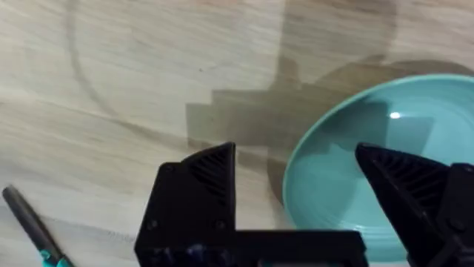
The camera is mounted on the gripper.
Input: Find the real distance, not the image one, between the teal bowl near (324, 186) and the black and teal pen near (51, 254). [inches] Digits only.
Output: 12.0
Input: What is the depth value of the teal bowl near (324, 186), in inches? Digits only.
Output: 9.0
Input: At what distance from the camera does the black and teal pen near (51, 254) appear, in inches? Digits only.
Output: 11.9
